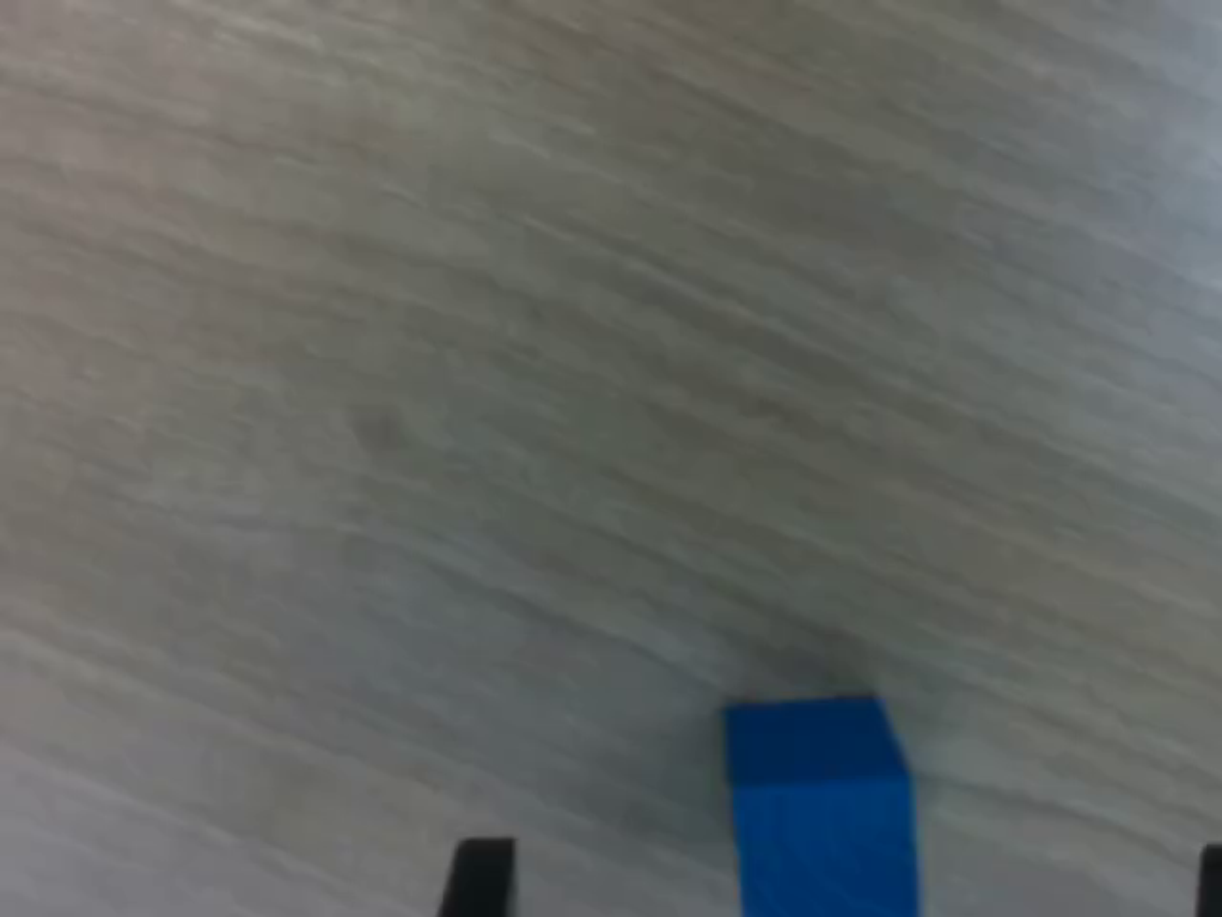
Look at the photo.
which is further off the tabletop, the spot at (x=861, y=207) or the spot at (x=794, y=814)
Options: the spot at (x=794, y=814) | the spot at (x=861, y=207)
the spot at (x=794, y=814)
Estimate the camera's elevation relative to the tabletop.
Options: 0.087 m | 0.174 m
0.174 m
